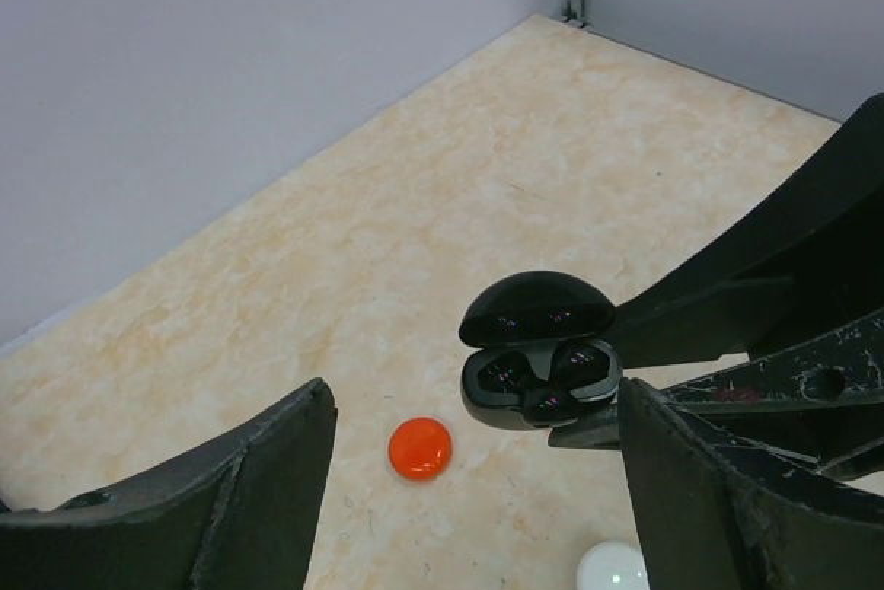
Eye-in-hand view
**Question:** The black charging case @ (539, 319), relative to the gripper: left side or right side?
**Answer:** Right

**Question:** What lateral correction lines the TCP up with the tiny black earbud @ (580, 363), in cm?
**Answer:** Right: 3.0 cm

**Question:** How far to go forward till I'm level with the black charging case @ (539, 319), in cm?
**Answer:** Approx. 2.5 cm

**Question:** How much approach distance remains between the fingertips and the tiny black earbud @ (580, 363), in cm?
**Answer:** Approx. 1.5 cm

